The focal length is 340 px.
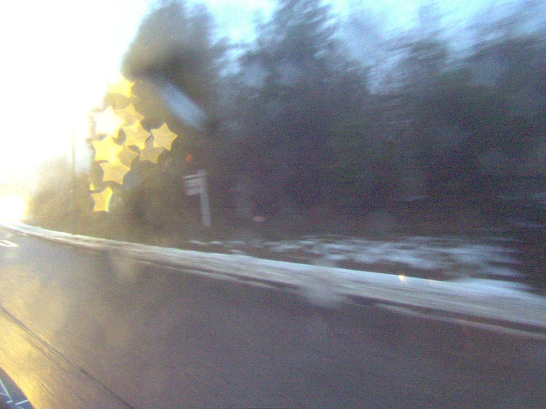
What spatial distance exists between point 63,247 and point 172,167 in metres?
6.28

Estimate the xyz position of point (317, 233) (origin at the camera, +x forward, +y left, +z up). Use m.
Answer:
(9.11, -1.18, -0.74)

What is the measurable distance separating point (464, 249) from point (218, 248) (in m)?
6.57

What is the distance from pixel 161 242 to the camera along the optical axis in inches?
493

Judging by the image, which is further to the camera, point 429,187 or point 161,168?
point 161,168

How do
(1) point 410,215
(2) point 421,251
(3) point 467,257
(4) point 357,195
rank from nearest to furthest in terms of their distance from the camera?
1. (3) point 467,257
2. (2) point 421,251
3. (1) point 410,215
4. (4) point 357,195

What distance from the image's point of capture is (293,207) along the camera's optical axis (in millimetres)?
10405

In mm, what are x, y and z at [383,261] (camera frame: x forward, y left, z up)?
(7083, -2275, -1139)

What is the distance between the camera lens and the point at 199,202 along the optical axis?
14.9 meters

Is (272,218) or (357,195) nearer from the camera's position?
(357,195)

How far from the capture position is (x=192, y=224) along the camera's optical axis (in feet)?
42.5

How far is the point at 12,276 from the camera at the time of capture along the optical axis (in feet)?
25.0

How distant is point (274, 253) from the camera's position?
8932mm

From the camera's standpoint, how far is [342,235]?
8.50m

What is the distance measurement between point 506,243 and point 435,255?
1210mm

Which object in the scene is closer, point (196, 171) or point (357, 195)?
point (357, 195)

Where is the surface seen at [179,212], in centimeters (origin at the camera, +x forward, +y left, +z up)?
(1438, 398, -31)

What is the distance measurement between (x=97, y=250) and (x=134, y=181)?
296 centimetres

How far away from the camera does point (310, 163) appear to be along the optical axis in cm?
947

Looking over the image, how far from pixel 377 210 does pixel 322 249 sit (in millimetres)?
1717

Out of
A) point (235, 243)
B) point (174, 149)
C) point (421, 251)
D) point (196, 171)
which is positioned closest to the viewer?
point (421, 251)

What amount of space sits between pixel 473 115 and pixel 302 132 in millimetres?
4699

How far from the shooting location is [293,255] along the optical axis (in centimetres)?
853
